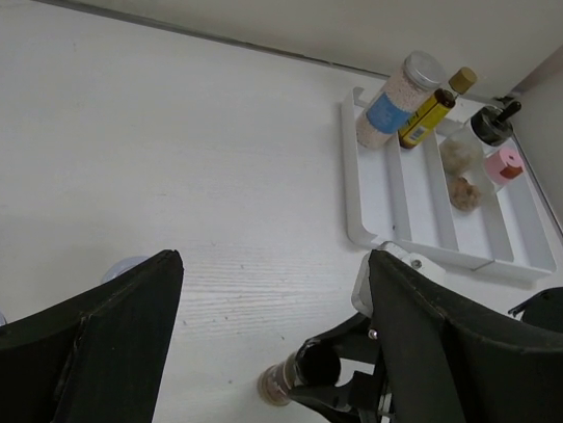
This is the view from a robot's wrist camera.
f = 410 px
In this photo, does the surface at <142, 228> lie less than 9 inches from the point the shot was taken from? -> Nope.
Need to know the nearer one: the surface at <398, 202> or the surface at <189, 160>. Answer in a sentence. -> For the surface at <398, 202> versus the surface at <189, 160>, closer to the camera is the surface at <189, 160>.
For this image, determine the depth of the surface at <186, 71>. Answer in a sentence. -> The range from the camera to the surface at <186, 71> is 22.3 inches.
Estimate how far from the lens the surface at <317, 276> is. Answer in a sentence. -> Measured from the camera, the surface at <317, 276> is 19.4 inches away.
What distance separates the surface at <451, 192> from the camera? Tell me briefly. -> The depth at the surface at <451, 192> is 25.5 inches.
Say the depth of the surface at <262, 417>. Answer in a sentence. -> The photo places the surface at <262, 417> at a depth of 15.5 inches.
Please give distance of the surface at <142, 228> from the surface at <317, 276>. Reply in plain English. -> Straight-line distance, the surface at <142, 228> to the surface at <317, 276>: 8.2 inches.
